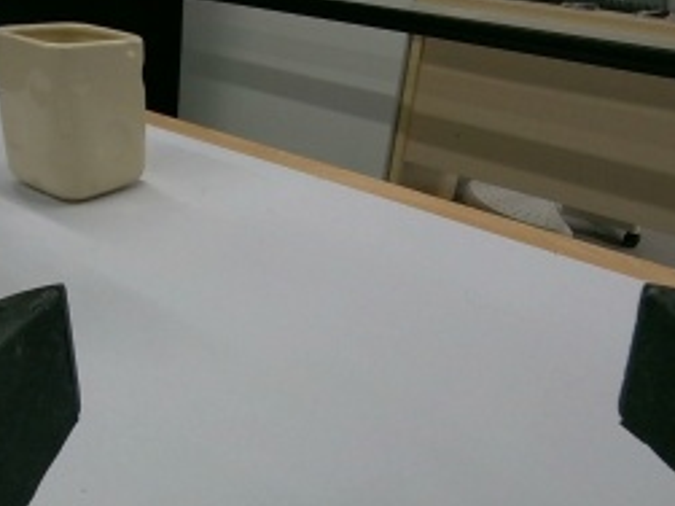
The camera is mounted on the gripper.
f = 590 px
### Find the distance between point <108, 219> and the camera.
15.3 in

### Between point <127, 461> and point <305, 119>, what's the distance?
61.8 in

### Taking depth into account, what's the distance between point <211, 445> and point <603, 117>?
52.9 in

